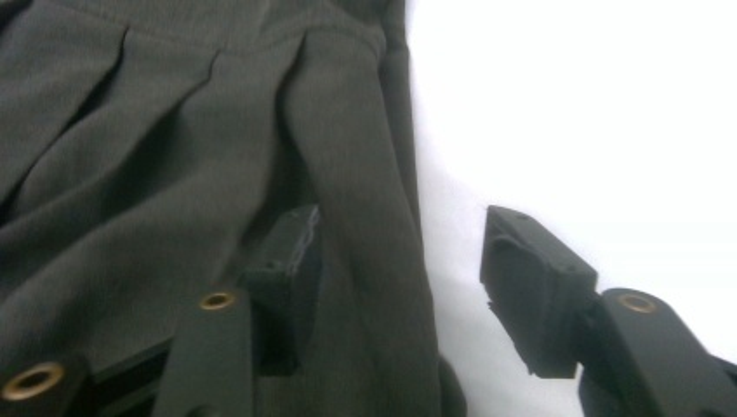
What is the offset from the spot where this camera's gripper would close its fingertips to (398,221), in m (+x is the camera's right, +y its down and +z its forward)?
(0.002, -0.002, 0.024)

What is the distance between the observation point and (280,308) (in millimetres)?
70

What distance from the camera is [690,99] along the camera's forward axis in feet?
0.56

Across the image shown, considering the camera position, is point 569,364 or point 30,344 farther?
point 30,344

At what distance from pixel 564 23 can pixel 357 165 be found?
0.14 meters

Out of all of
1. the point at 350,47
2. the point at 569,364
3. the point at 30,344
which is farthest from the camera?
the point at 350,47

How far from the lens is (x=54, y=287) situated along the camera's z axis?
13.3cm

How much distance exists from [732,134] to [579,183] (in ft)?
0.22

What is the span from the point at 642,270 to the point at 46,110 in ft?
0.87

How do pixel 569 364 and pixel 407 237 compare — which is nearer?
pixel 569 364

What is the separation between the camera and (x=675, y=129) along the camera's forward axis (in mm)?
168

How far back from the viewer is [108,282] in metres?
0.14

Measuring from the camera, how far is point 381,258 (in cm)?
13.0

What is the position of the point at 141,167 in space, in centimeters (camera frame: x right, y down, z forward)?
(-9.9, -1.8, 16.4)

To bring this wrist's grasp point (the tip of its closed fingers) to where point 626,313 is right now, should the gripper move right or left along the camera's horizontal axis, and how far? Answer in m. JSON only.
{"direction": "right", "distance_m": 0.035}

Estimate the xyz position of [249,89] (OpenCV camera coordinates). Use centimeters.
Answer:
(-5.2, -5.2, 16.4)

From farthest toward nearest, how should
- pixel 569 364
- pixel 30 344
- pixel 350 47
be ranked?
pixel 350 47 > pixel 30 344 > pixel 569 364

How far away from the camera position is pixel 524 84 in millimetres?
186

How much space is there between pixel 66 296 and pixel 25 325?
0.01 meters

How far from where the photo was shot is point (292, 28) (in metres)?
0.17

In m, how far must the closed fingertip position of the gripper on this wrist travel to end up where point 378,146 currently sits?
0.05

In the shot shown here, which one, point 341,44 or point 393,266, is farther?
point 341,44

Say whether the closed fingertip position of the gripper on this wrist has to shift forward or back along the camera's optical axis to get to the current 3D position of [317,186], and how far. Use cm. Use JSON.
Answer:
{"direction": "forward", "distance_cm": 3.3}

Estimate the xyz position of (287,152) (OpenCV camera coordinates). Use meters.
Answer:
(-0.034, -0.024, 0.162)

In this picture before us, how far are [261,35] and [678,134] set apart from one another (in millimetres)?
192

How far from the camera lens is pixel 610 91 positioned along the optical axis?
0.581 ft

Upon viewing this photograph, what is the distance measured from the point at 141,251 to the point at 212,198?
32 mm
